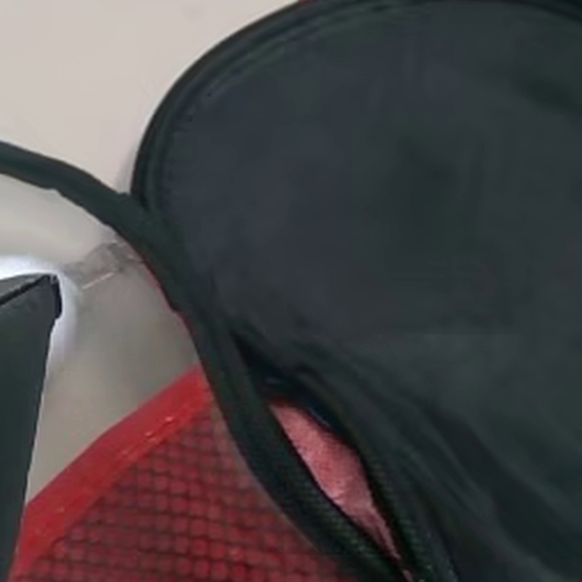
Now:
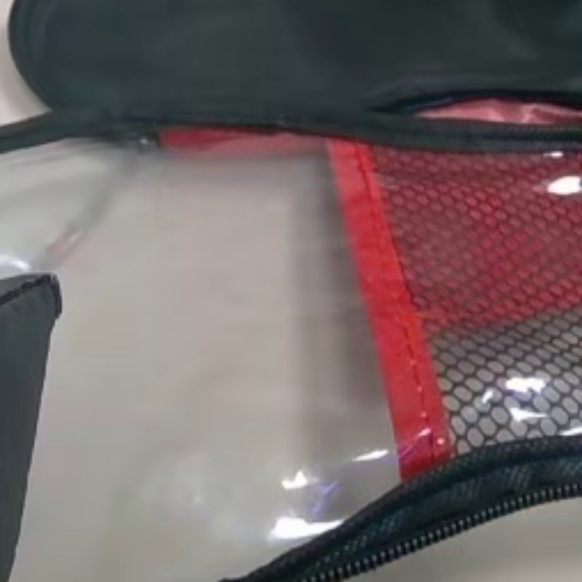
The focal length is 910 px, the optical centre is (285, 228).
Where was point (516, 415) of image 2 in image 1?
out of view
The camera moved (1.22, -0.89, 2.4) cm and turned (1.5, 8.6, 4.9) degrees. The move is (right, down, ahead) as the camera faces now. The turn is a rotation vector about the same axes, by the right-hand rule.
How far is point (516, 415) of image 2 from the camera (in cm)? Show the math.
Same point in image 1: out of view, so can't triangulate
Estimated depth ≈ 18.8 cm
